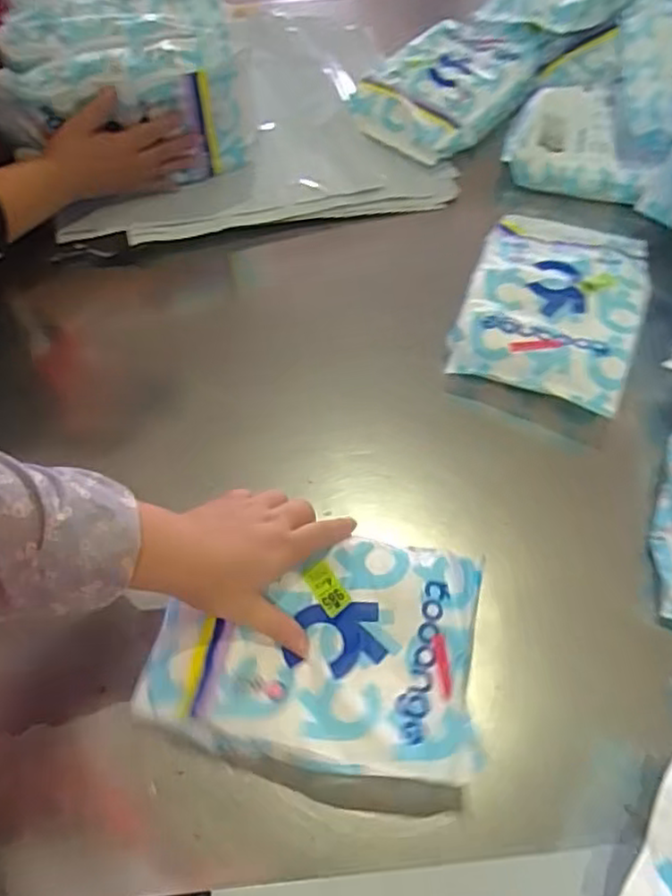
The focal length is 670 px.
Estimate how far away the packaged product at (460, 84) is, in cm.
94.3
